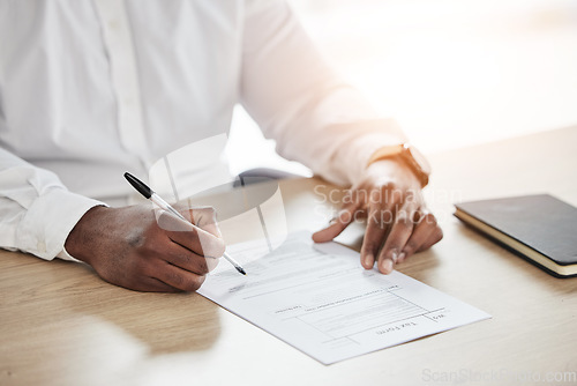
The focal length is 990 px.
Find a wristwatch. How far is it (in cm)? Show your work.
Location: (406, 158)
Opposite edges: (379, 149), (429, 170)
Apparent span = sqrt((429 - 379)^2 + (170 - 149)^2) = 54 px
Actual span: about 6.2 cm
Depth = focal length * actual span / apparent span = 990 * 6.2 / 54 = 113.7 cm
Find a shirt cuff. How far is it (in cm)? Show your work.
Location: (52, 223)
Opposite edges: (27, 251), (79, 194)
Apparent span = sqrt((79 - 27)^2 + (251 - 194)^2) = 77 px
Actual span: about 7.5 cm
Depth = focal length * actual span / apparent span = 990 * 7.5 / 77 = 96.4 cm
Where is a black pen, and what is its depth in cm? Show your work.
Location: (171, 209)
Opposite edges: (125, 173), (246, 273)
Apparent span = sqrt((246 - 125)^2 + (273 - 173)^2) = 157 px
Actual span: about 14.2 cm
Depth = focal length * actual span / apparent span = 990 * 14.2 / 157 = 89.5 cm
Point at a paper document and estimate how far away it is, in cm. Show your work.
Location: (330, 299)
Opposite edges: (208, 276), (489, 316)
Apparent span = sqrt((489 - 208)^2 + (316 - 276)^2) = 284 px
Actual span: about 25.3 cm
Depth = focal length * actual span / apparent span = 990 * 25.3 / 284 = 88.2 cm
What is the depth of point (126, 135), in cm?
123.8
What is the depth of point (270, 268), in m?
0.95
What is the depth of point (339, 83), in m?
1.33
